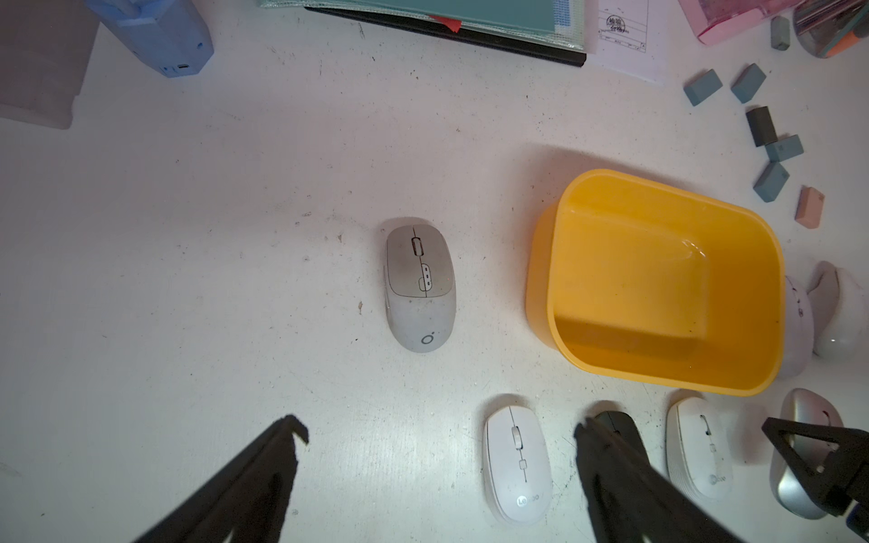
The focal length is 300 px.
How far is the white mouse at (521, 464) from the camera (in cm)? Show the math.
Actual size ≈ 6.2 cm
Edge pixels: (483, 469), (549, 462)
Size in pixels = √((549 − 483)² + (469 − 462)²) = 66 px
Distance = focal length × actual size ÷ size in pixels = 300 × 6.2 ÷ 66 = 28.2 cm
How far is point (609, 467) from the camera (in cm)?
7.7
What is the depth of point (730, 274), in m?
0.334
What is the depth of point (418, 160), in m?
0.303
